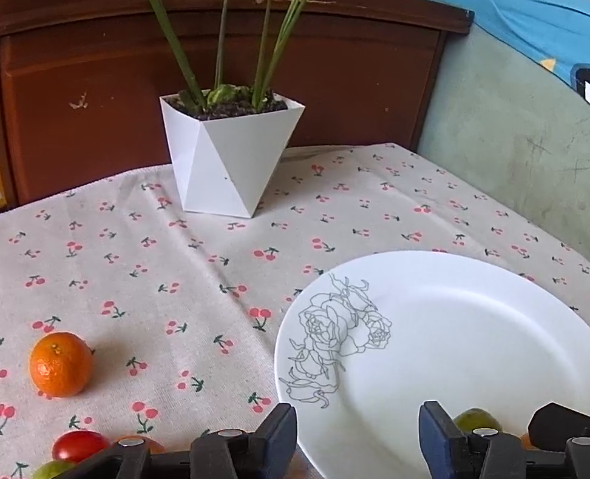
Let me know the depth of point (313, 279). Answer: 0.291m.
is point (396, 447) further away than 0.089m from cam
Reply YES or NO. Answer: YES.
For this image, is the camera closer to point (461, 122) or not, when compared with point (77, 257)? Reply YES or NO. Answer: NO.
Could you estimate how far point (343, 475) is from the camera? Answer: 0.163m.
Find the distance between point (13, 470) and the camera. Answer: 0.156m.
Estimate the distance from the camera to point (135, 428). Answer: 0.187m.
How far apart, point to point, are point (313, 279) and point (343, 475)? Answer: 0.145m.
